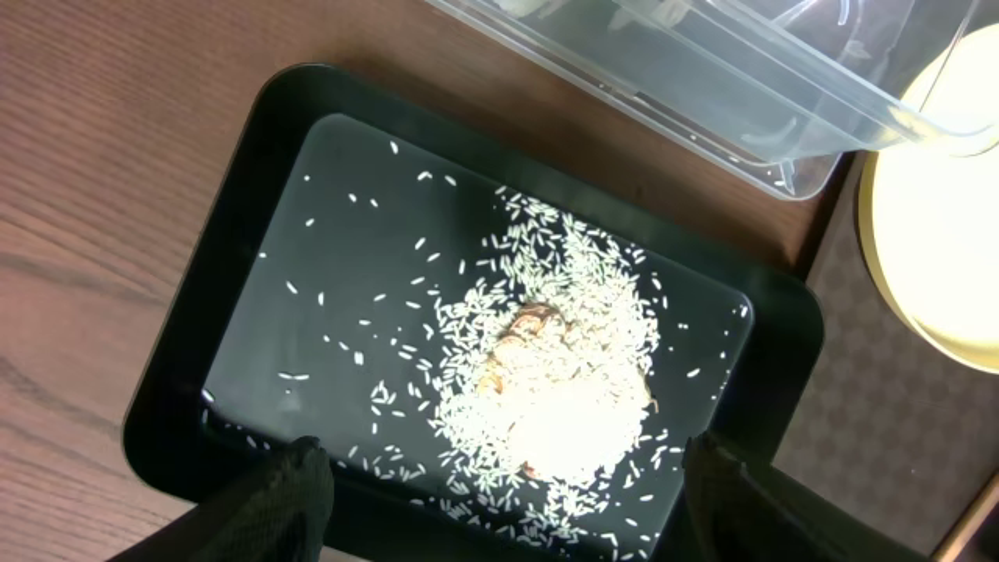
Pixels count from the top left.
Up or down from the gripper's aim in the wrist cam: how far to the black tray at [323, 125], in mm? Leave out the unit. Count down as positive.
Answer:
-34
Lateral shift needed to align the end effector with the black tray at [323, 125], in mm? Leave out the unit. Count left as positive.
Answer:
84
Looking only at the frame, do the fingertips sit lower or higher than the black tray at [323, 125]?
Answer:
lower
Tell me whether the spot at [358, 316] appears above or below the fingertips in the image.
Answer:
above
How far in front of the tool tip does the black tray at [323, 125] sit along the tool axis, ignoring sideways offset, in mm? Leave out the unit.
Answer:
176
